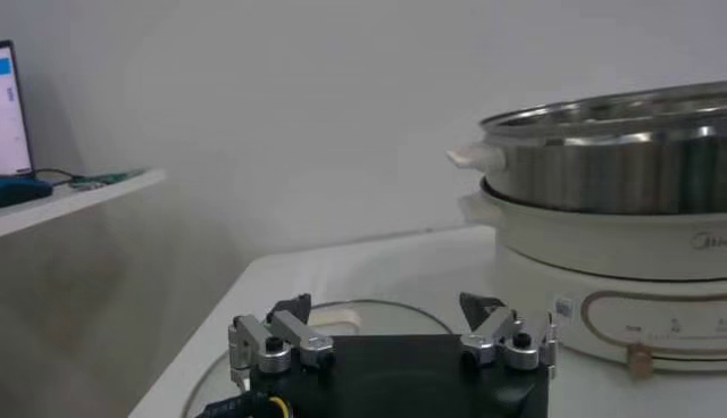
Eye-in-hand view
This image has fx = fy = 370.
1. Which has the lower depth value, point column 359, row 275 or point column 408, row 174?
Point column 359, row 275
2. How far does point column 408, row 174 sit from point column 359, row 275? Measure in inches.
8.8 inches
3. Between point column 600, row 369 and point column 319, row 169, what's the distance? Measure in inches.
21.0 inches
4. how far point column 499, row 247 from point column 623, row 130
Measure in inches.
7.3 inches
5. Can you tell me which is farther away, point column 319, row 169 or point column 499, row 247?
Point column 319, row 169
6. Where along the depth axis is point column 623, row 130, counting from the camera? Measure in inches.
10.6 inches
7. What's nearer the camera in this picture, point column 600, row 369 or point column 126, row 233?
Point column 600, row 369
